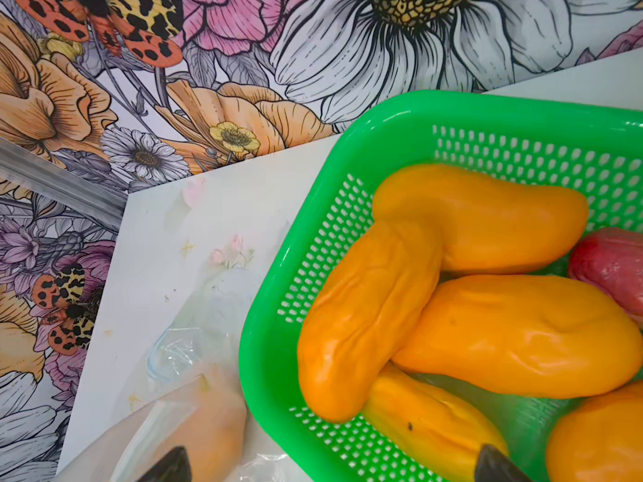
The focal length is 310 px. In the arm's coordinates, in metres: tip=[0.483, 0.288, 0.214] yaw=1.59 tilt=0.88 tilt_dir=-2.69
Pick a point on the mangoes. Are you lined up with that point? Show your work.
Mangoes: at (520, 333)
Going straight down, the gripper lands at: (426, 420)
Offset right in the image ≈ 0.064 m
Offset up in the image ≈ 0.051 m
Image right, in the arm's axes = (cos(yaw), sin(yaw)) = (cos(1.59), sin(1.59)) = (-0.019, 1.000)
Image up, in the arm's axes = (-sin(yaw), cos(yaw)) = (-1.000, -0.019)
Move = offset right * image right + offset up * image up = 0.064 * (-0.019, 1.000) + 0.051 * (-1.000, -0.019) = (-0.052, 0.063) m
Goal = tip + move = (0.483, 0.288) + (-0.052, 0.063) = (0.431, 0.351) m
Distance to move = sqrt((-0.052)^2 + 0.063^2) = 0.082 m
Lined up (within 0.02 m)? 0.082 >= 0.02, so no
